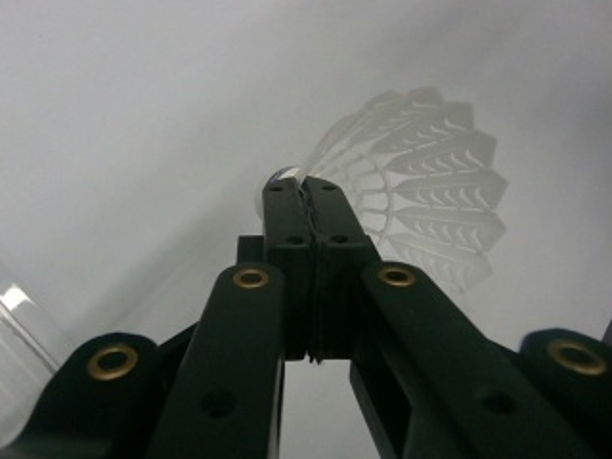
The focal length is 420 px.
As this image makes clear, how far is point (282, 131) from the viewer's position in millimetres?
233

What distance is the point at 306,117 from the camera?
24.1cm

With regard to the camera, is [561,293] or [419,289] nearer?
[419,289]

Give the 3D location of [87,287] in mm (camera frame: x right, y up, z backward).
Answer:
(-98, -26, -178)

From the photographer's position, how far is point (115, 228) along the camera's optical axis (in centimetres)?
19.0

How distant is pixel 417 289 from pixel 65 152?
0.19 metres

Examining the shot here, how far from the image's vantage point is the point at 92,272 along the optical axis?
7.12 inches

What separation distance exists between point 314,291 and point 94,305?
130mm

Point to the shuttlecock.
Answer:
[414, 205]

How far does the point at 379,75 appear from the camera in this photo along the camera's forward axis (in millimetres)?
266

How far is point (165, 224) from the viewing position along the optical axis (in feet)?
0.65

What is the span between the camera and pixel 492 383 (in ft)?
0.19

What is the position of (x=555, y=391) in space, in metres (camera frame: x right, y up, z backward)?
(0.034, -0.022, -0.059)

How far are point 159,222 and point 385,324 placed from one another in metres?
0.15

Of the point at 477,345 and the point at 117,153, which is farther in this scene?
the point at 117,153

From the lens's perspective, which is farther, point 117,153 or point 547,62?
point 547,62

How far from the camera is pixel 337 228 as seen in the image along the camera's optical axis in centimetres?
9.5

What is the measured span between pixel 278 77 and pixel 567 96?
0.20 meters
